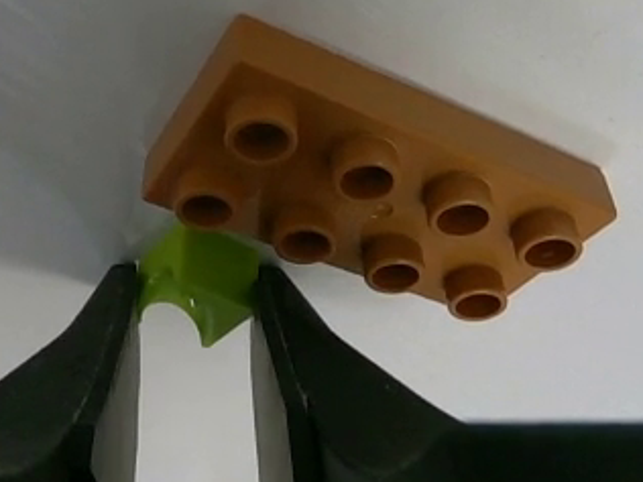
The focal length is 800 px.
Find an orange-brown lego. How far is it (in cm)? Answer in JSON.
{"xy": [294, 147], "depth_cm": 10.2}
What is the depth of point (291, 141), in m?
0.102
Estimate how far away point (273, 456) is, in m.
0.108
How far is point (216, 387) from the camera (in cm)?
17.8
